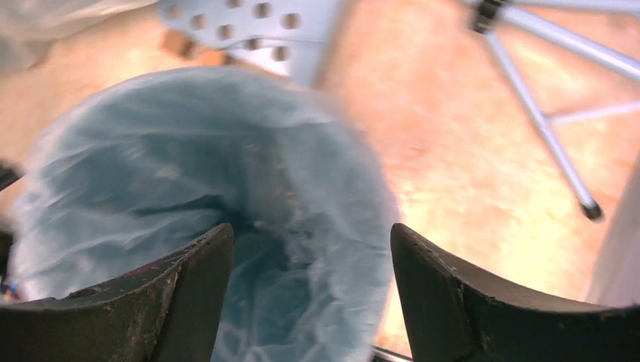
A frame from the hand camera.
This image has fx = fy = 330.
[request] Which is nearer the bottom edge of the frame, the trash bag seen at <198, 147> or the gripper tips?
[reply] The gripper tips.
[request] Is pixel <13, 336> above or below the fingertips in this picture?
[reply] Below.
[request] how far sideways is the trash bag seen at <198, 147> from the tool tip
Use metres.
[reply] 0.115 m left.
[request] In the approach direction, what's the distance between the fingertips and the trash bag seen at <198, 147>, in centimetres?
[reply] 15.3 cm.
